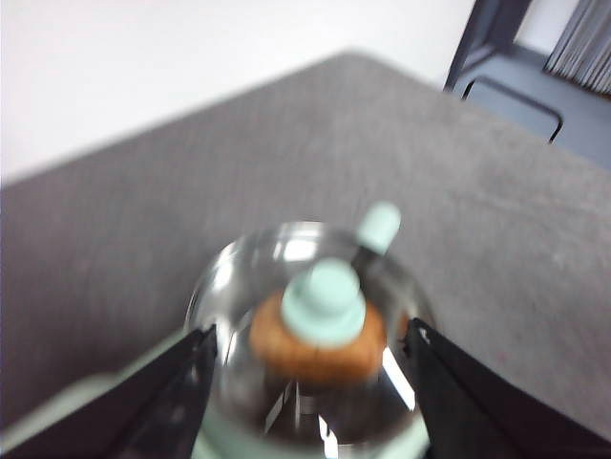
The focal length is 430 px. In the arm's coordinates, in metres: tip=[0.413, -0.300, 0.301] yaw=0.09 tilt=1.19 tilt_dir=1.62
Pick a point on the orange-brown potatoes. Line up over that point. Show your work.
Orange-brown potatoes: pixel (314, 351)
Going straight down, the gripper lands: below the picture
Error right in the picture ≈ 0.013 m
Error up in the picture ≈ 0.069 m
Picture right, in the arm's axes = (cos(yaw), sin(yaw)) = (cos(0.09), sin(0.09)) = (0.996, 0.090)
Picture up, in the arm's axes = (-sin(yaw), cos(yaw)) = (-0.090, 0.996)
Move = error right × picture right + error up × picture up = 0.013 × (0.996, 0.090) + 0.069 × (-0.090, 0.996) = (0.007, 0.070) m
Goal = tip + move = (0.413, -0.300) + (0.007, 0.070) = (0.420, -0.230) m
Length of the move = √(0.007² + 0.070²) = 0.070 m
Lined up before moving (within 0.02 m)? 0.070 ≥ 0.02, so no
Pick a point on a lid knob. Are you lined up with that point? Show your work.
Lid knob: pixel (324, 301)
Going straight down, the gripper lands: below the picture
Error right in the picture ≈ 0.014 m
Error up in the picture ≈ 0.074 m
Picture right, in the arm's axes = (cos(yaw), sin(yaw)) = (cos(0.09), sin(0.09)) = (0.996, 0.090)
Picture up, in the arm's axes = (-sin(yaw), cos(yaw)) = (-0.090, 0.996)
Move = error right × picture right + error up × picture up = 0.014 × (0.996, 0.090) + 0.074 × (-0.090, 0.996) = (0.007, 0.075) m
Goal = tip + move = (0.413, -0.300) + (0.007, 0.075) = (0.420, -0.225) m
Length of the move = √(0.007² + 0.075²) = 0.075 m
Lined up (within 0.02 m)? 0.075 ≥ 0.02, so no
